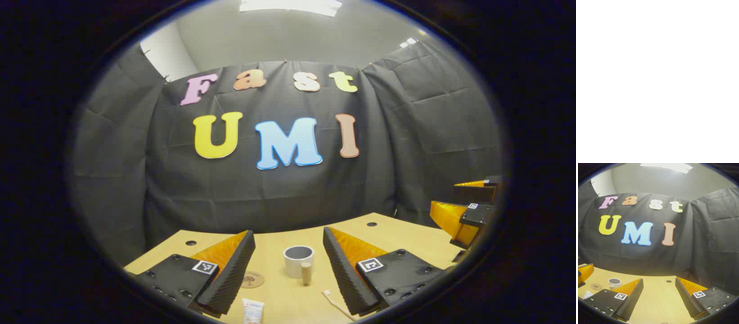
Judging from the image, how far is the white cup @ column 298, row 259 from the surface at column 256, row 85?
Somewhere around 118.7 cm.
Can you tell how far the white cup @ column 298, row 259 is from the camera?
I'd estimate 28.3 cm.
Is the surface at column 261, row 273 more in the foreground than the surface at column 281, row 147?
Yes
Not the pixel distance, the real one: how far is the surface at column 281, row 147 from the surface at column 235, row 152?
About 29.2 cm apart.
